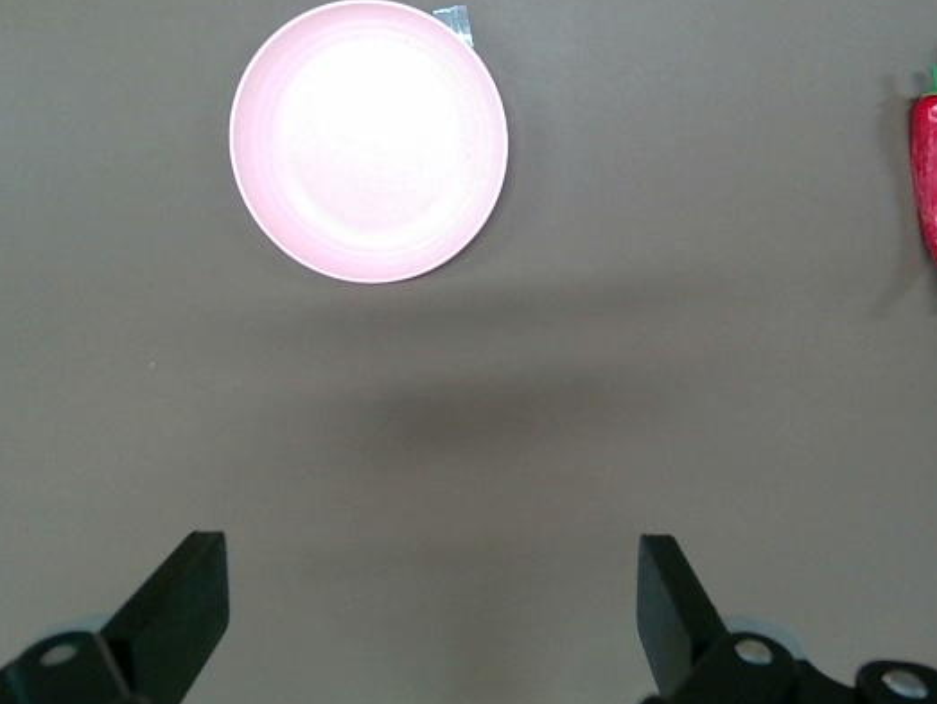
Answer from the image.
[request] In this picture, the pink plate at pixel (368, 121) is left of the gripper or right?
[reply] Left.
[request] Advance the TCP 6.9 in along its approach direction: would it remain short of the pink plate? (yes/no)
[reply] Yes.
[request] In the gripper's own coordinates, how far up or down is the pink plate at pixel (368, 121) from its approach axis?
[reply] 6.0 in up.
